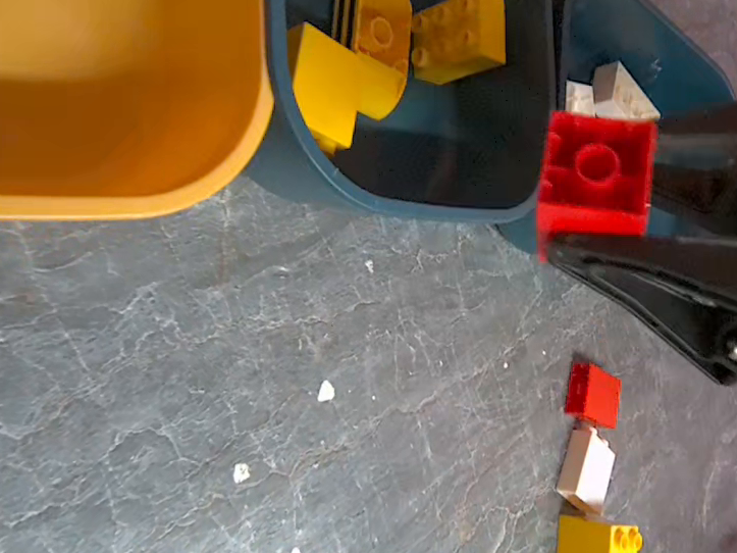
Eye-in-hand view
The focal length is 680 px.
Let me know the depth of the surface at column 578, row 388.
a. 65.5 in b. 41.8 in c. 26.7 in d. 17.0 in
d
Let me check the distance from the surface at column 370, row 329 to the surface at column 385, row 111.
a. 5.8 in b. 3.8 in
b
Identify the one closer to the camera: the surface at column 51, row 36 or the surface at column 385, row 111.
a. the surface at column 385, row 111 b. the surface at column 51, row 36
b
